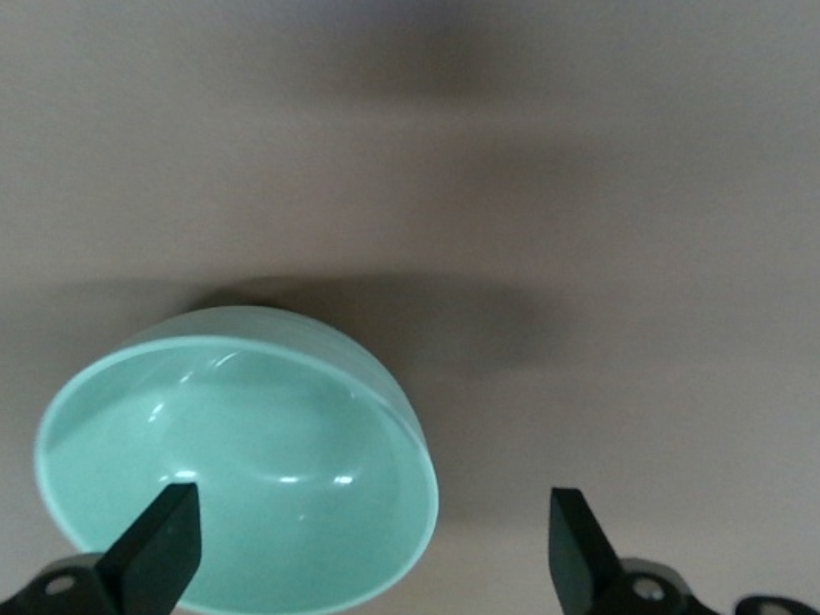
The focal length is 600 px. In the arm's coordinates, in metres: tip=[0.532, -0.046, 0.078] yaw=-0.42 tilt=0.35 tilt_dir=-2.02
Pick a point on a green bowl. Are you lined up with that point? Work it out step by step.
Green bowl: at (239, 466)
Spot straight below the gripper: (387, 390)
Error right in the picture ≈ -0.065 m
Error up in the picture ≈ -0.054 m
Picture right, in the arm's axes = (cos(yaw), sin(yaw)) = (cos(-0.42), sin(-0.42)) = (0.913, -0.408)
Picture up, in the arm's axes = (-sin(yaw), cos(yaw)) = (0.408, 0.913)
Move = error right * picture right + error up * picture up = -0.065 * (0.913, -0.408) + (-0.054) * (0.408, 0.913) = (-0.081, -0.023) m
New position = tip + move = (0.532, -0.046) + (-0.081, -0.023) = (0.451, -0.069) m
Length of the move = sqrt((-0.081)^2 + (-0.023)^2) = 0.084 m
Lined up (within 0.02 m)? 0.084 >= 0.02, so no
